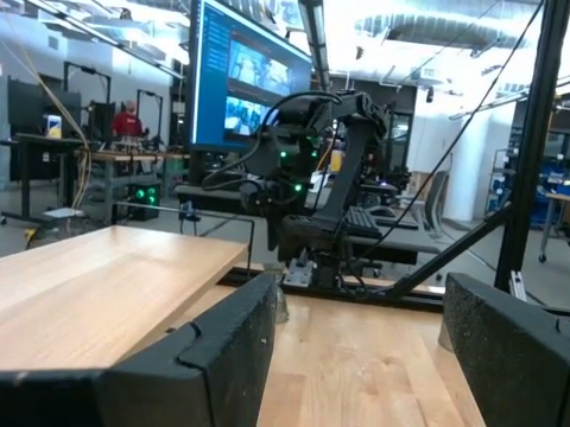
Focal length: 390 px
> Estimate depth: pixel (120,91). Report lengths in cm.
around 469.1 centimetres
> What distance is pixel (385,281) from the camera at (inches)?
around 34.8 inches
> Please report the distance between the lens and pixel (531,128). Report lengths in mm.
around 674 millimetres
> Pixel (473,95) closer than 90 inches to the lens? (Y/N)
N
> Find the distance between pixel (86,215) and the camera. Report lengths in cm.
around 364.0 centimetres
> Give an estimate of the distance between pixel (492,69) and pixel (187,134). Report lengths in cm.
around 478.9 centimetres
